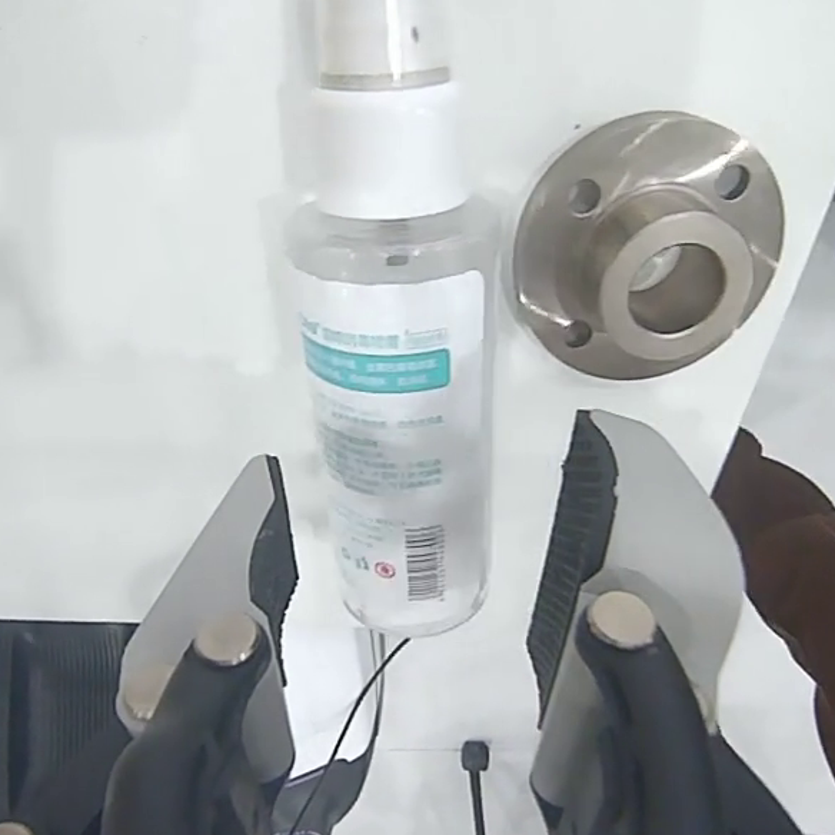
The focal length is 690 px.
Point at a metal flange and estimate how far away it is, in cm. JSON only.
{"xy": [649, 233], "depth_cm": 12.3}
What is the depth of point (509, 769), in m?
1.308
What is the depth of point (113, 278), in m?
0.148
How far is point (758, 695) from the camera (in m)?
1.263
